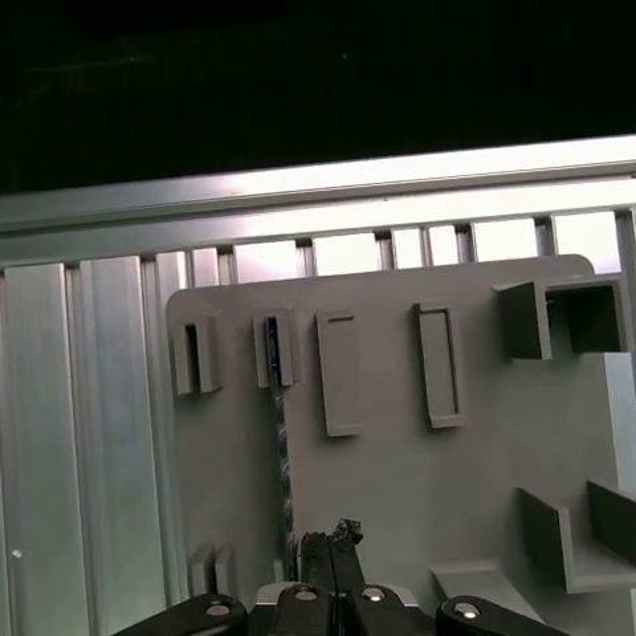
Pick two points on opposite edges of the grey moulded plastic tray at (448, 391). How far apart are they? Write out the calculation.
Physical size ≈ 20.7 cm
Edge pixels: (180, 481), (613, 444)
Size in pixels = √((613 − 180)² + (481 − 444)²) = 435 px
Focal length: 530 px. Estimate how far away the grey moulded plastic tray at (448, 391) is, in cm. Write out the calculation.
Depth = focal length × physical size / size in pixels = 530 × 20.7 / 435 = 25.2 cm
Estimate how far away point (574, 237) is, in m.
0.256
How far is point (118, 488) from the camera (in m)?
0.259
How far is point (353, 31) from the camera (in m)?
1.040
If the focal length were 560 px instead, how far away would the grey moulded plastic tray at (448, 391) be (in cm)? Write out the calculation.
Depth = focal length × physical size / size in pixels = 560 × 20.7 / 435 = 26.6 cm
